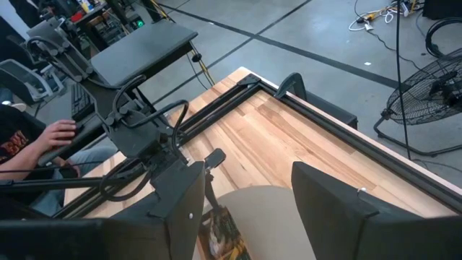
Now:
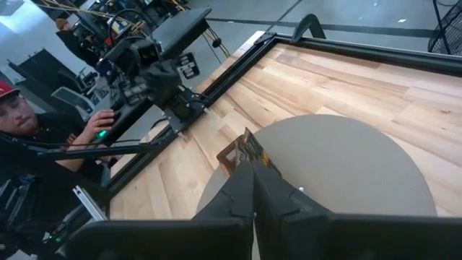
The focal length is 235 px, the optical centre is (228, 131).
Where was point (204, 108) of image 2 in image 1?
[179, 147]
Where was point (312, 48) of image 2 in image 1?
[294, 109]
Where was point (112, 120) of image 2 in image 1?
[73, 133]
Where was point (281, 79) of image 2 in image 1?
[260, 134]
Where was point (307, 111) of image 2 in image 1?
[283, 183]
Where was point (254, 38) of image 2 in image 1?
[238, 76]
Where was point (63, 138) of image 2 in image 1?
[7, 136]
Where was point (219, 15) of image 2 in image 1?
[200, 13]
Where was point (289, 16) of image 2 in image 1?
[269, 33]
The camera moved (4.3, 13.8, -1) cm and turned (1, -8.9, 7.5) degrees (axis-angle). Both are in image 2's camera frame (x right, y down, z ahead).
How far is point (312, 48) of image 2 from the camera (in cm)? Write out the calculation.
Match in image 1: (294, 109)
Lens distortion: small
Corrected for the turn = (294, 109) rotated by (-1, 8.9, -7.5) degrees = (332, 101)
Disparity in y = 101 - 48 = 53 px
Pixels from centre = 101 - 131 = -30 px
Depth = (focal length * move down - pixels from centre * move ahead) / disparity = (235 * 13.8 - (-30) * (-1)) / 53 = (3243 - 30) / 53 = 3213 / 53 = 60.6 cm
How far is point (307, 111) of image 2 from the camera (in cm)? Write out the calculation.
Match in image 1: (283, 183)
Lens distortion: small
Corrected for the turn = (283, 183) rotated by (-1, 8.9, -7.5) degrees = (331, 180)
Disparity in y = 180 - 111 = 69 px
Pixels from centre = 180 - 131 = 49 px
Depth = (focal length * move down - pixels from centre * move ahead) / disparity = (235 * 13.8 - 49 * (-1)) / 69 = (3243 - (-49)) / 69 = 3292 / 69 = 47.7 cm
